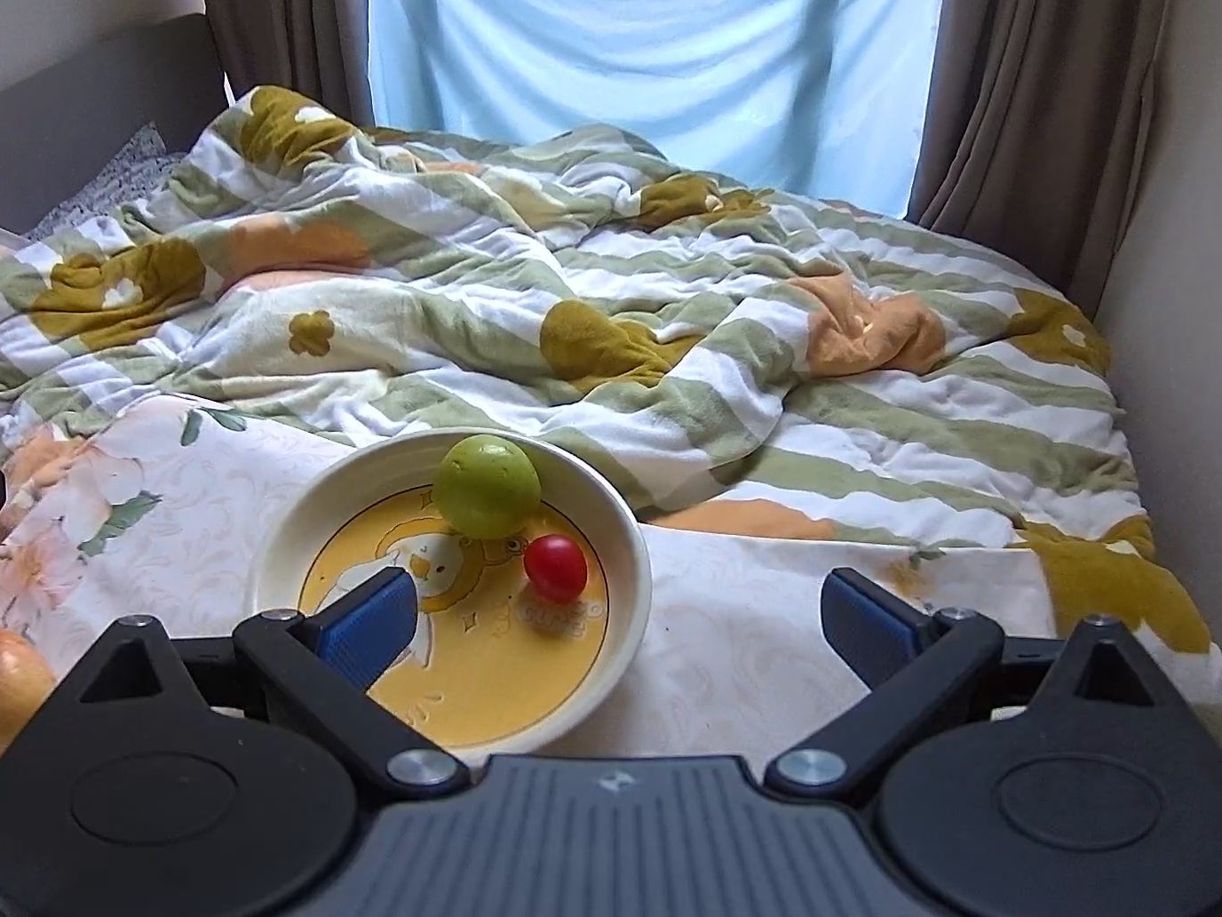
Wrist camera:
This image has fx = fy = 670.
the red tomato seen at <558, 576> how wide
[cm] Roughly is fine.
3
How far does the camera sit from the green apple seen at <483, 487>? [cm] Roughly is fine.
32
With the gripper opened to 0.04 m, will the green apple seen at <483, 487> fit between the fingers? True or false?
False.
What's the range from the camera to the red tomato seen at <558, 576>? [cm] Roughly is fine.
31
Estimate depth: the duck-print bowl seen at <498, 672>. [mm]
287
